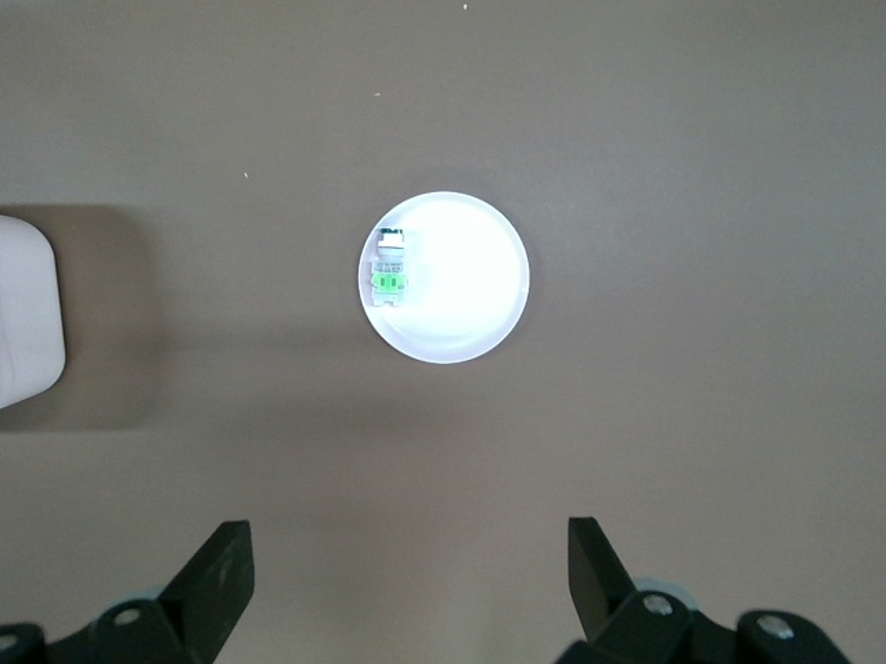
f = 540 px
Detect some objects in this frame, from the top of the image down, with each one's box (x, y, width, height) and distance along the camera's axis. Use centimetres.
- white plastic object: [357, 192, 173, 172]; 58.9 cm
- white plastic object: [0, 216, 65, 192]; 53.6 cm
- small green transparent connector: [371, 228, 36, 78]; 56.5 cm

